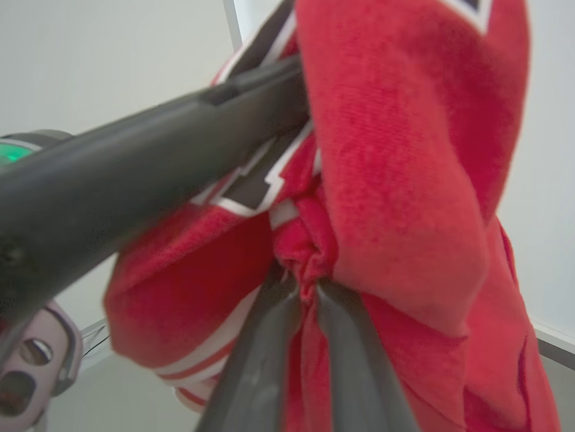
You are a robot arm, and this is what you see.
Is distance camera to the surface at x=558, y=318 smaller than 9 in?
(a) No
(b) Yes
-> (a)
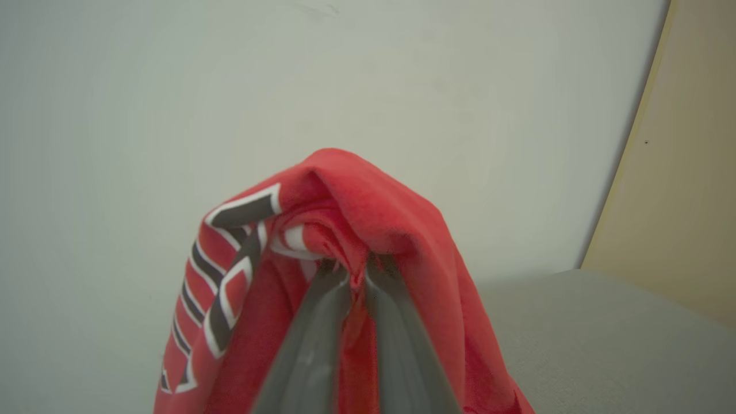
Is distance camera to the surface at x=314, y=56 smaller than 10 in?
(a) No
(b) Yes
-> (a)
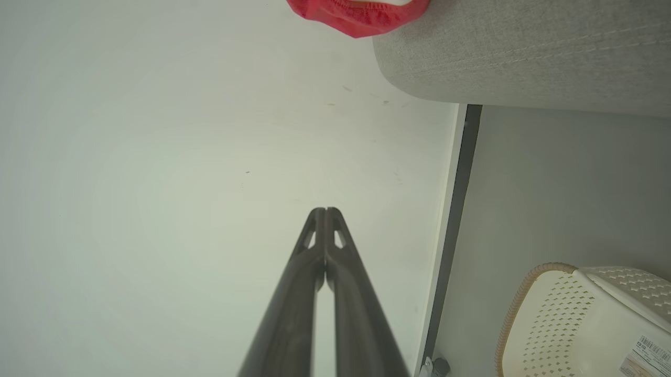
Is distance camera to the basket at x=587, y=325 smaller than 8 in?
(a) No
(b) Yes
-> (a)
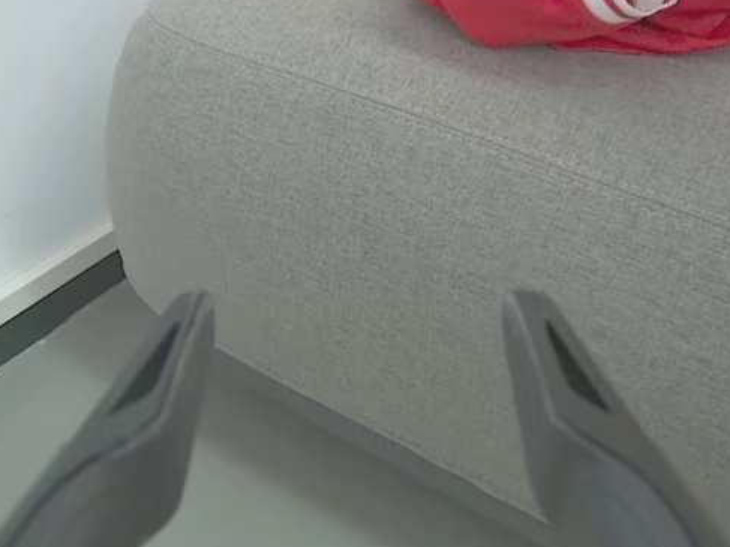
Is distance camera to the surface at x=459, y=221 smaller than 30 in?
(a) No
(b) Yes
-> (b)
